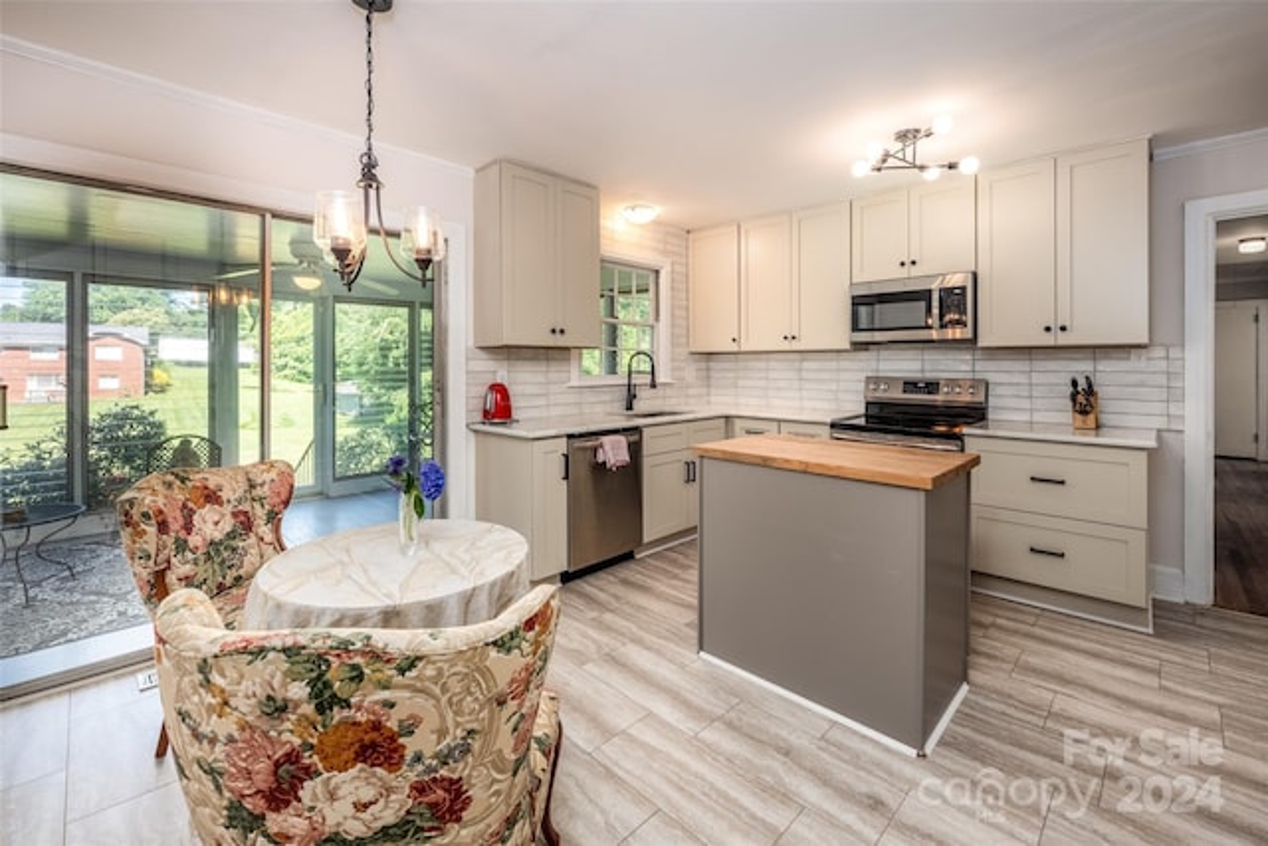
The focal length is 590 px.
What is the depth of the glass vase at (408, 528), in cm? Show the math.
Edges: (409, 493), (409, 555)
True span ≈ 19.7 cm
Span in pixels = 555 − 493 = 62 px
Distance from the camera = focal length × true span / span in pixels = 590 × 19.7 / 62 = 187.5 cm
